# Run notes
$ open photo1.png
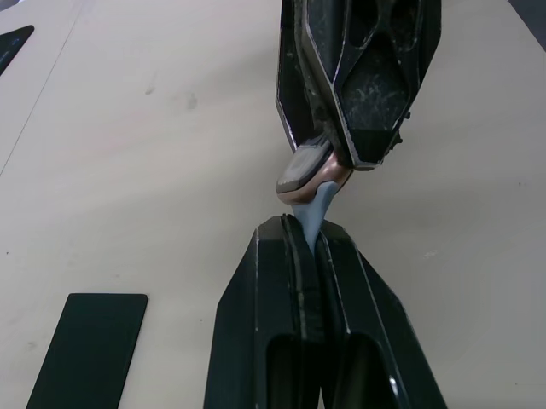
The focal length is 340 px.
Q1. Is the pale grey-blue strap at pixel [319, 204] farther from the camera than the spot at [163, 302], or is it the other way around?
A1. The spot at [163, 302]

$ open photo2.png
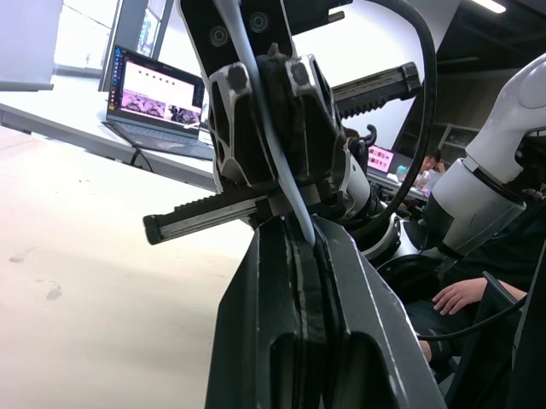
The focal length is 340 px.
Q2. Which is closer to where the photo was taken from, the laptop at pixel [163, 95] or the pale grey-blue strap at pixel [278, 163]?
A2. The pale grey-blue strap

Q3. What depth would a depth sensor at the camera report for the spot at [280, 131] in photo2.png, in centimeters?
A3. 7.6 centimeters

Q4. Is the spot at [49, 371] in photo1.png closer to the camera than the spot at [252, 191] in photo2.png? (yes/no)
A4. No

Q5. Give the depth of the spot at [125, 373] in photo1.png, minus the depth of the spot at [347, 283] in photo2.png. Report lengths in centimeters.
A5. 9.7 centimeters

